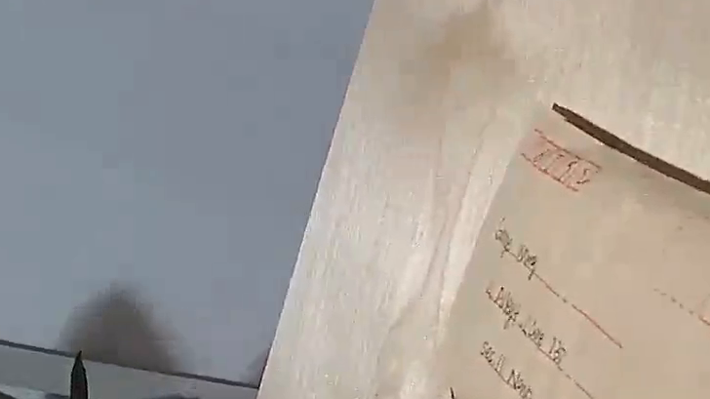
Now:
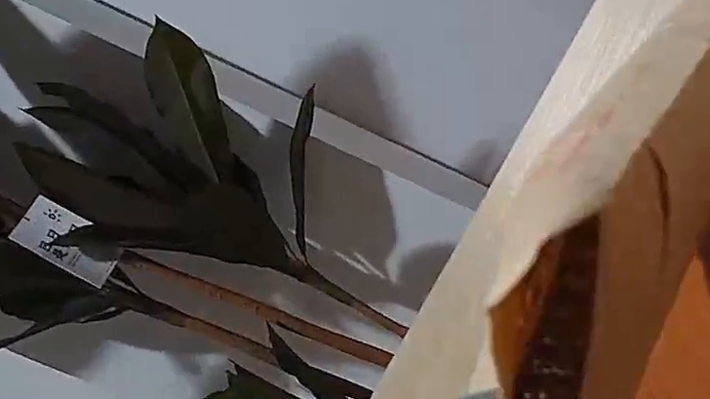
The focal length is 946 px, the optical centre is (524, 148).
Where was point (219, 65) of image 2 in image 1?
out of view
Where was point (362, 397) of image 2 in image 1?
out of view
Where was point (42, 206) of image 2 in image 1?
out of view
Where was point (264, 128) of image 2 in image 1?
out of view
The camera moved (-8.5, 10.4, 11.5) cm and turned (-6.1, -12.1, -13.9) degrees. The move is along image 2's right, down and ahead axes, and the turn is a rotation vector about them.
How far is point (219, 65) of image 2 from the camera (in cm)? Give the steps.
In image 1: out of view, so can't triangulate
Estimated depth ~ 144.9 cm
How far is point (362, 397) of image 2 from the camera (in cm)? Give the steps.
In image 1: out of view, so can't triangulate
Estimated depth ~ 127.6 cm
